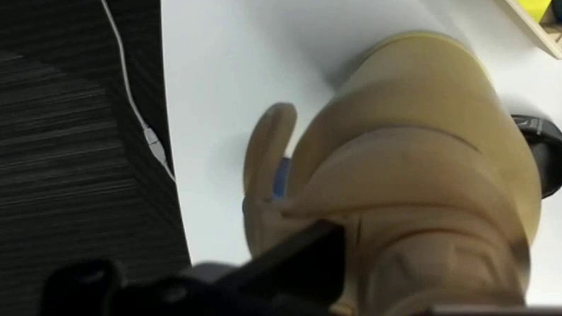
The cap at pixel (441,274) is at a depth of 12.0cm.
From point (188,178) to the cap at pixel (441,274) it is 31.8cm.
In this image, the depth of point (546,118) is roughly 33.6cm.
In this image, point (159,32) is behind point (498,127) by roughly 99.5cm.
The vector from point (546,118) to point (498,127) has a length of 18.2cm.
